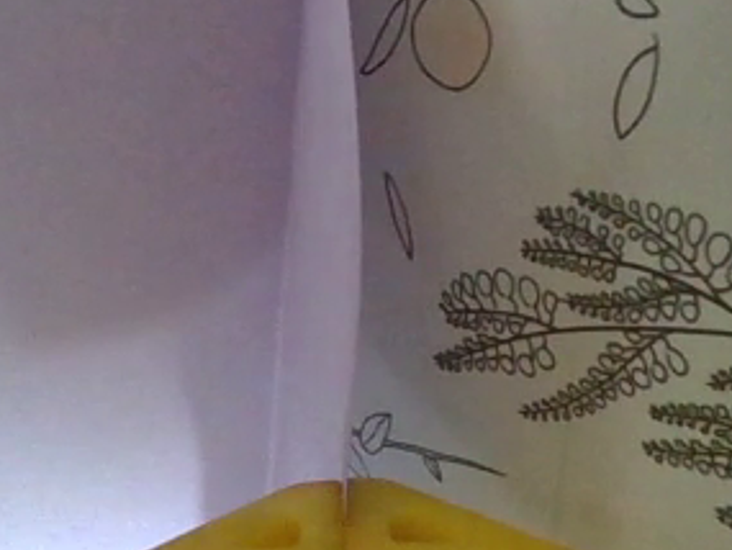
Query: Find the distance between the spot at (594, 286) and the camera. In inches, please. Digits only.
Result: 3.4
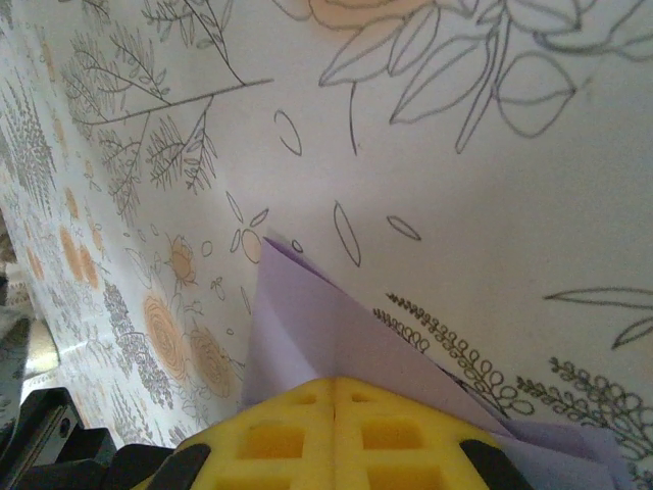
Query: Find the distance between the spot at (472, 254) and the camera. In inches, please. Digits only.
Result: 2.4
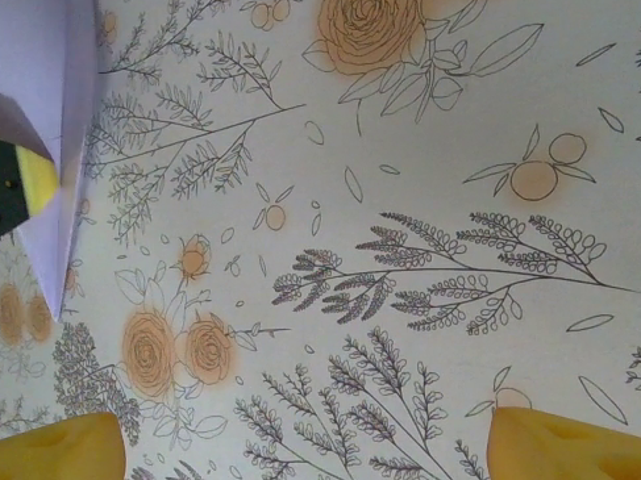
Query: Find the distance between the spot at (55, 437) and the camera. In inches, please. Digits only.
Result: 3.1
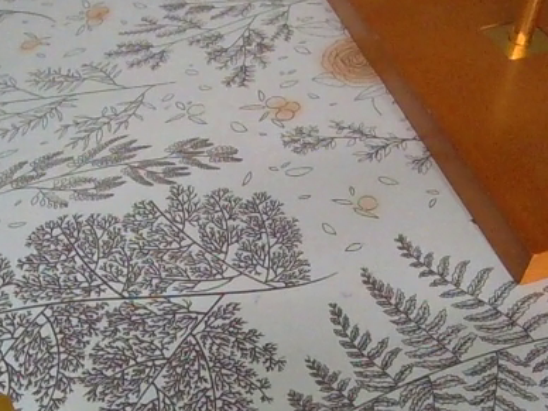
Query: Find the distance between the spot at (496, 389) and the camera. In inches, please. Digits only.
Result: 6.4
